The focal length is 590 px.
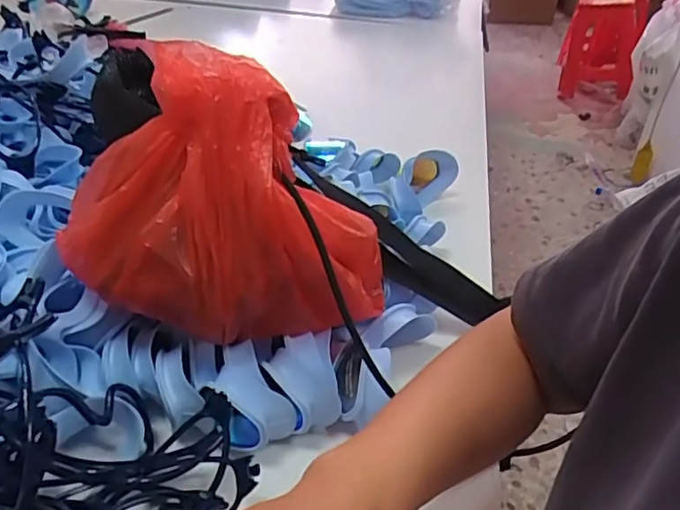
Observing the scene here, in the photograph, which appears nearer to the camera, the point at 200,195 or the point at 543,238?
the point at 200,195

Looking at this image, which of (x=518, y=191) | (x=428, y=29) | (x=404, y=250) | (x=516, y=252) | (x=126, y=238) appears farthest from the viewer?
(x=518, y=191)

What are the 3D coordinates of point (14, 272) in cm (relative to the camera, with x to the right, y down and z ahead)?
(-27.1, 1.4, 51.0)

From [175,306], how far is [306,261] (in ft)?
0.317

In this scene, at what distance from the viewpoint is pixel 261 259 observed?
1.349 feet

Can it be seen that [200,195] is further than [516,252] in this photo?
No

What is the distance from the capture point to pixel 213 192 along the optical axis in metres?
0.401

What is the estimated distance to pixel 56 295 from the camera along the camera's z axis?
0.488m

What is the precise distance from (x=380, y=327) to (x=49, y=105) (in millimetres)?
472

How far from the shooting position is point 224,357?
450mm

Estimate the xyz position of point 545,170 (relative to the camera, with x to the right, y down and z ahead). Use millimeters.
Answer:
(928, -384, 2603)

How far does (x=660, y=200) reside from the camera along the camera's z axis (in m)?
0.268

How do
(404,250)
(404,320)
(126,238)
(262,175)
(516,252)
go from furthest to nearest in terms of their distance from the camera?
(516,252) → (404,250) → (404,320) → (126,238) → (262,175)

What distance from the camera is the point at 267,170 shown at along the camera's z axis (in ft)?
1.279

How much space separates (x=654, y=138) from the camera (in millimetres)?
2321

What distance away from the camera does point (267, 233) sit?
40.4cm

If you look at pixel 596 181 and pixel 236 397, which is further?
pixel 596 181

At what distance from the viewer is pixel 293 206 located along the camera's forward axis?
400 millimetres

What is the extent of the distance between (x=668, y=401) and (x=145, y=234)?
32.8 centimetres

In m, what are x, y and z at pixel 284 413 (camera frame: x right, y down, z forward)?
(-0.041, 0.118, 0.440)

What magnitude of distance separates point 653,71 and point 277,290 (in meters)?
2.507

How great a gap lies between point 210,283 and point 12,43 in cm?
63.9

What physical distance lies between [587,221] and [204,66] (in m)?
2.188
